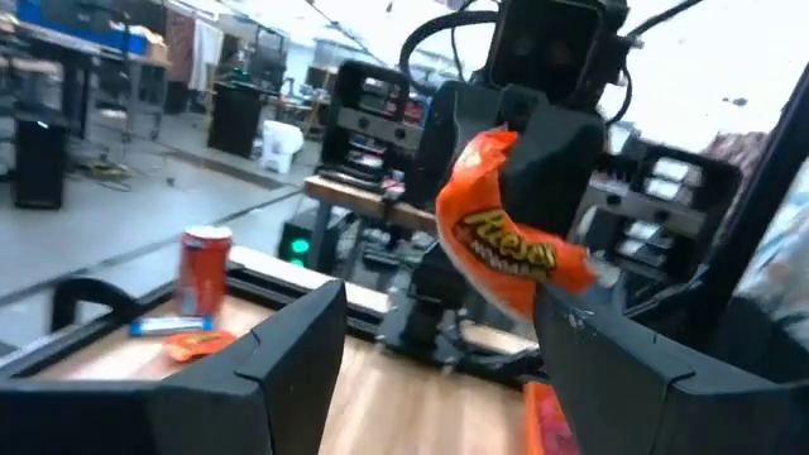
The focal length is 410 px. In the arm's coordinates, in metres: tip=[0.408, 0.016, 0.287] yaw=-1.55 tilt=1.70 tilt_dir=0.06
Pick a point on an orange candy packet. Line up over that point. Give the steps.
Orange candy packet: pixel (507, 254)
Going straight down, the gripper lands: below the picture
Offset right in the picture ≈ 0.014 m
Offset up in the picture ≈ 0.006 m
Picture right, in the arm's axes = (cos(yaw), sin(yaw)) = (cos(-1.55), sin(-1.55)) = (0.021, -1.000)
Picture up, in the arm's axes = (-sin(yaw), cos(yaw)) = (1.000, 0.021)
Move = offset right · picture right + offset up · picture up = 0.014 · (0.021, -1.000) + 0.006 · (1.000, 0.021) = (0.006, -0.014) m
Goal = tip + move = (0.408, 0.016) + (0.006, -0.014) = (0.414, 0.002) m
Distance to move = √(0.006² + (-0.014)²) = 0.015 m
Lined up already (within 0.02 m)? 0.015 < 0.02, so yes
